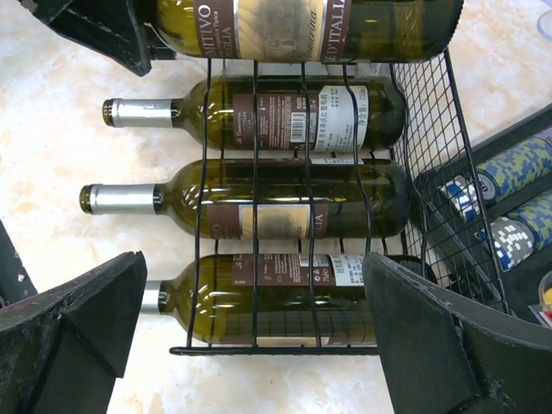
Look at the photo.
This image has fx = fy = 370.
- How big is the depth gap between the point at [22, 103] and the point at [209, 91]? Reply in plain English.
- I'd say 0.083m.
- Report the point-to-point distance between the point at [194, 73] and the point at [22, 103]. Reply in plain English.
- My estimate is 0.211m.
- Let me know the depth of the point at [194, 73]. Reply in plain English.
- It's roughly 0.454m from the lens.
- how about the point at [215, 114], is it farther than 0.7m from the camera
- no
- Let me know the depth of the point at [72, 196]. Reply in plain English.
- Estimated at 0.397m.
